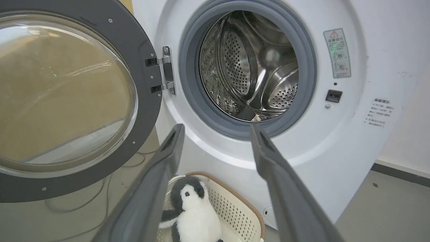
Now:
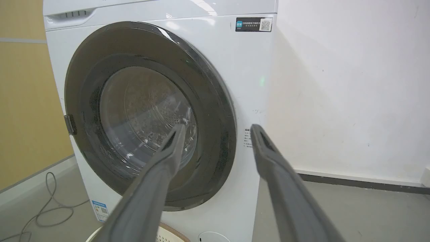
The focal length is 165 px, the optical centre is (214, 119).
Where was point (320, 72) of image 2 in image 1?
out of view
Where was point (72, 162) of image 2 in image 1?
hidden
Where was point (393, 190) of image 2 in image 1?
out of view
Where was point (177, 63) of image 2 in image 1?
out of view
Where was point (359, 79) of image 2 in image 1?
out of view
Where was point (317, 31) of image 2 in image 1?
out of view
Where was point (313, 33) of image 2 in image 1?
out of view
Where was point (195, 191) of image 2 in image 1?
hidden
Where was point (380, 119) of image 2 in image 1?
out of view
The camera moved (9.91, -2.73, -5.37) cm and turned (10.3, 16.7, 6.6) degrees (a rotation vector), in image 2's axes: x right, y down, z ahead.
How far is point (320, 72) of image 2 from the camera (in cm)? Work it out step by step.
In image 1: out of view, so can't triangulate
Depth by eye ~ 74.6 cm
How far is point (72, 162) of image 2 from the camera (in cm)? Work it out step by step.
In image 1: hidden, so can't triangulate
Depth by eye ~ 105.5 cm
